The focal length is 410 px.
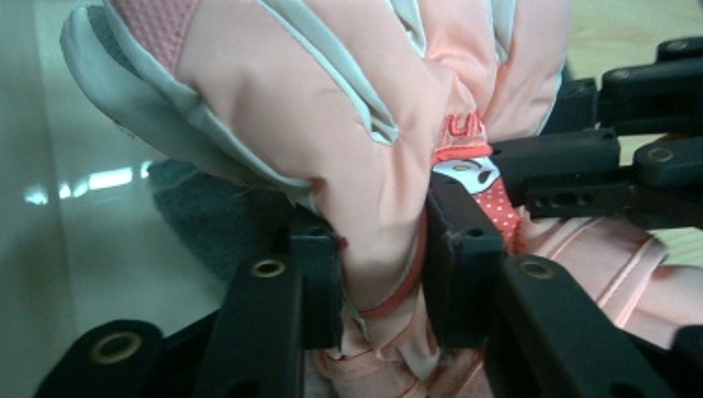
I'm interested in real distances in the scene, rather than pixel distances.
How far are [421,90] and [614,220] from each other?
0.078 m

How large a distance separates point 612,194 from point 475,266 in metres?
0.057

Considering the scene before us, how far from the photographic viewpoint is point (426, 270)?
3.42 inches

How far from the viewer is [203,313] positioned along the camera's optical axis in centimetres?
15.6

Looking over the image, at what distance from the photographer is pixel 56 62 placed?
0.523 ft

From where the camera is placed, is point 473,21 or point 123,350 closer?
point 123,350

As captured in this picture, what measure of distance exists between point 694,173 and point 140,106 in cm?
11.9

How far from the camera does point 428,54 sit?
8.5 centimetres

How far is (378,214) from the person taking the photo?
8.1 cm

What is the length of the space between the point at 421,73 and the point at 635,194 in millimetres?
64

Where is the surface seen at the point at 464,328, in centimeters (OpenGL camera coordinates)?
(2.2, -2.5, -7.8)

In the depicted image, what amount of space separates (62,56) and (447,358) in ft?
0.600

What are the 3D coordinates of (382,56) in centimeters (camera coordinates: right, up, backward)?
(0.6, 2.7, -7.6)

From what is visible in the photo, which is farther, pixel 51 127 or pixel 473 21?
pixel 51 127

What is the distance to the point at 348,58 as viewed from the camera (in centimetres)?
7.4

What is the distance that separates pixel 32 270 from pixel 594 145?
0.179 metres

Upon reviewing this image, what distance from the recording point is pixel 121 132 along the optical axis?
16.3cm

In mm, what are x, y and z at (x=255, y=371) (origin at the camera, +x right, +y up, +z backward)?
(-12, -21, -50)

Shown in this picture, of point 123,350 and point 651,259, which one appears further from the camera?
point 651,259

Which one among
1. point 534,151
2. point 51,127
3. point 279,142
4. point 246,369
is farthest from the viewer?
point 51,127

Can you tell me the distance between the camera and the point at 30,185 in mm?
142

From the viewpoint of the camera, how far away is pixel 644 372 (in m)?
0.050

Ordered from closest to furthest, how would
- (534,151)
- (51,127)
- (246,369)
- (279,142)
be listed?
(246,369)
(279,142)
(534,151)
(51,127)
